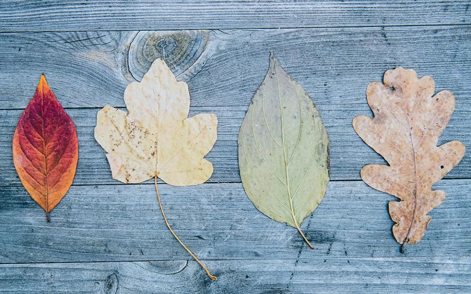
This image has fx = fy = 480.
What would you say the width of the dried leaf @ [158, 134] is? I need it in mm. 62 mm
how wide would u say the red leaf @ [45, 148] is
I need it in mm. 35 mm
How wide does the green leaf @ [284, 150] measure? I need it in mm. 49 mm
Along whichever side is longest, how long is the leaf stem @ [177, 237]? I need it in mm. 66 mm
